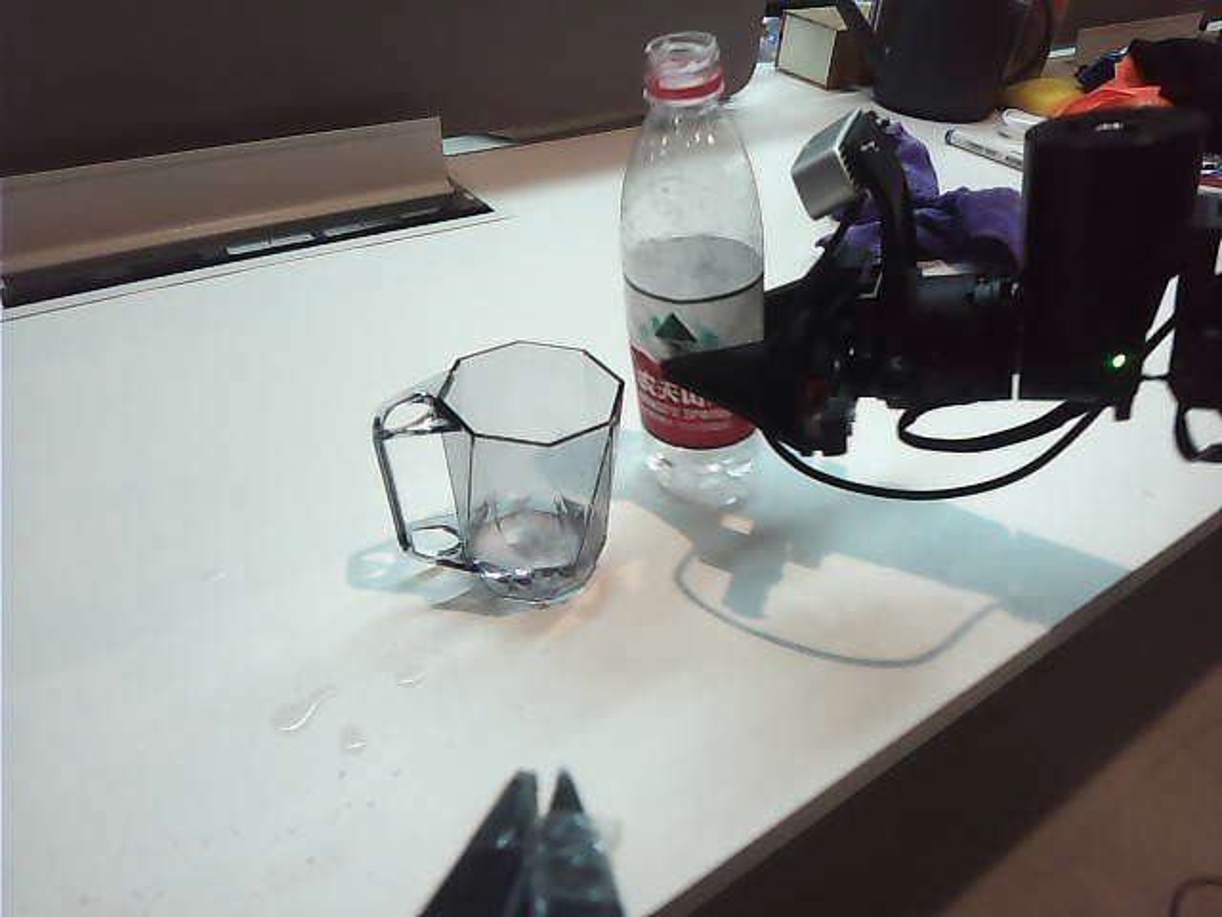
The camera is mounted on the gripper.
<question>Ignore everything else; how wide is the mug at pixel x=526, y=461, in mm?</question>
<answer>102 mm.</answer>
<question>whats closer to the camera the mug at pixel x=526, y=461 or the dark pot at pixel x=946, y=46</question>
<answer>The mug.</answer>
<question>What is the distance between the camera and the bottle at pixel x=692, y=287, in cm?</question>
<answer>37.9 cm.</answer>
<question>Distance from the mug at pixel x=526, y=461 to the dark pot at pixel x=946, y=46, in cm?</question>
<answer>91.0 cm.</answer>
